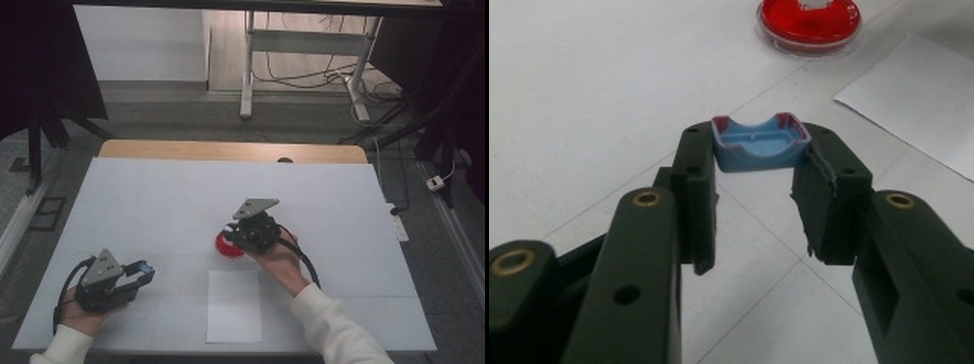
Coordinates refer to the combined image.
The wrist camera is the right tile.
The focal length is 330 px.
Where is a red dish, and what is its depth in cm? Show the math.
Pixel: (808, 23)
Edge pixels: (762, 26), (859, 26)
Size in the image = 859 - 762 = 97 px
Real size ≈ 7.2 cm
Distance from the camera = focal length · real size / size in the image = 330 · 7.2 / 97 = 24.5 cm
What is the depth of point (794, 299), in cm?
14.5
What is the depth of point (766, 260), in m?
0.15
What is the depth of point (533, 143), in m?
0.19
